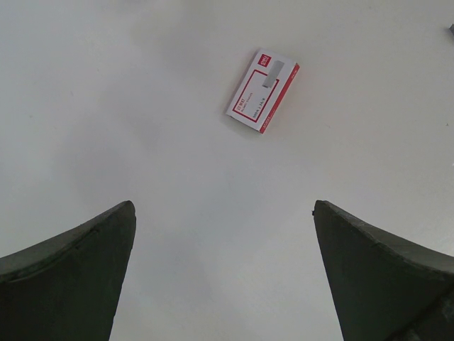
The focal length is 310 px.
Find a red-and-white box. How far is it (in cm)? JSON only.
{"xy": [271, 74], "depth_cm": 27.8}
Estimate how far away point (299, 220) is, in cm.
26.8
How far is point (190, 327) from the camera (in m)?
0.30
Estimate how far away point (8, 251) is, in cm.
38.9
